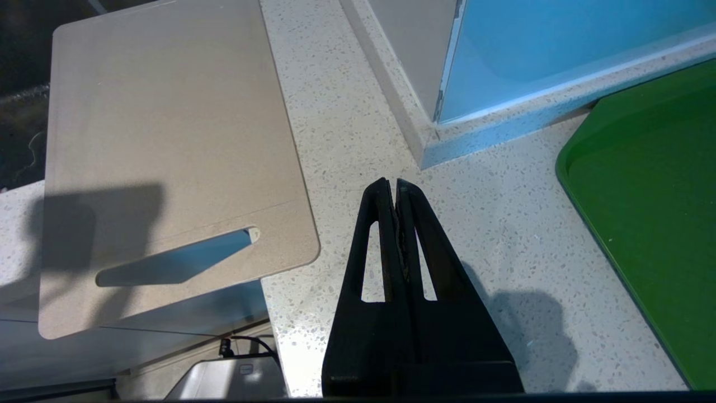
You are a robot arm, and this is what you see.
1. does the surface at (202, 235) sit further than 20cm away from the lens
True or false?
true
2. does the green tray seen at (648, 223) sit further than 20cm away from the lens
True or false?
true
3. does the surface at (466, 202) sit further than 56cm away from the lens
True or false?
false
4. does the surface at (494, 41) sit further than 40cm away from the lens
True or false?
false
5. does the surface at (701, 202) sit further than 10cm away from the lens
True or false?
true
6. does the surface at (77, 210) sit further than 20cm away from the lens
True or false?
true
